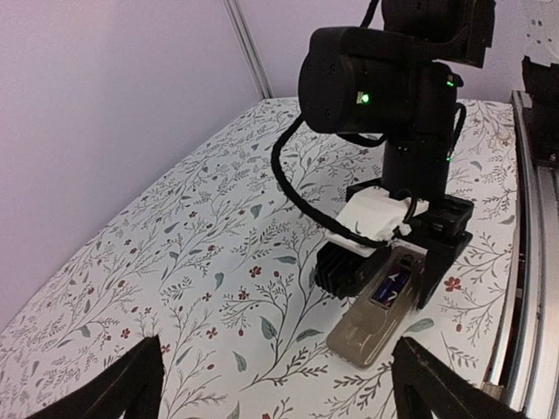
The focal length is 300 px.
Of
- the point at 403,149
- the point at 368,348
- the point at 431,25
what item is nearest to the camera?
the point at 431,25

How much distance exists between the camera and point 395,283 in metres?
0.262

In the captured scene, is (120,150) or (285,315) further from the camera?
(120,150)

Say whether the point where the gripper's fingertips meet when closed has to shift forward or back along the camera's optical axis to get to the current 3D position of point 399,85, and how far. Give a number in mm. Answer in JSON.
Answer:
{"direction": "forward", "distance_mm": 71}

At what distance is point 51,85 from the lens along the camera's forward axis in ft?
1.493

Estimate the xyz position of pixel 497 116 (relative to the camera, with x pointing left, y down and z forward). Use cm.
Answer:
(-42.4, -17.1, 44.9)

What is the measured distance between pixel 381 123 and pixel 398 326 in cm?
17.7

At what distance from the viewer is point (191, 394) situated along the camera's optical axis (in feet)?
0.828

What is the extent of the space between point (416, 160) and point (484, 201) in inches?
8.07

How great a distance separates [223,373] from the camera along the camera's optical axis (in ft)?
0.867

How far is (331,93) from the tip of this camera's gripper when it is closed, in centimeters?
13.9

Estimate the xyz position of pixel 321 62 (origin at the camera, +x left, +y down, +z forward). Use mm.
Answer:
(-27, -87, 165)

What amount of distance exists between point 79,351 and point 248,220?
0.328m

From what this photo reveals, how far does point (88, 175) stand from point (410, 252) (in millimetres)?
624

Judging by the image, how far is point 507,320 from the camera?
0.209 m

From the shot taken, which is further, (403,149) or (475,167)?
(475,167)

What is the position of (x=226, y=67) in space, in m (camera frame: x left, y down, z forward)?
(0.148, -0.405, 0.806)

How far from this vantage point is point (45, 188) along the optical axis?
487 millimetres

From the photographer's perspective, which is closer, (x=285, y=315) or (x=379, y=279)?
(x=379, y=279)

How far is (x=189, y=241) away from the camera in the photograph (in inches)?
17.72

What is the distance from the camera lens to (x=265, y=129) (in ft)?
2.301

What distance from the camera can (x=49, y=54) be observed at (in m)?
0.433

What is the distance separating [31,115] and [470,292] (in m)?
0.754

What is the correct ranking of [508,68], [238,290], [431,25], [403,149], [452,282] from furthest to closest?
[508,68]
[238,290]
[452,282]
[403,149]
[431,25]

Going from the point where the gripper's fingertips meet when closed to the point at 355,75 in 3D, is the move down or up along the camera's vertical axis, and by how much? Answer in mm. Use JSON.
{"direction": "up", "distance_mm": 124}

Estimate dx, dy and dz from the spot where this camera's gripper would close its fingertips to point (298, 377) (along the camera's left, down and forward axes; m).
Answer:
(-0.019, 0.105, 0.147)

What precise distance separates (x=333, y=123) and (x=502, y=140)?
0.419 m
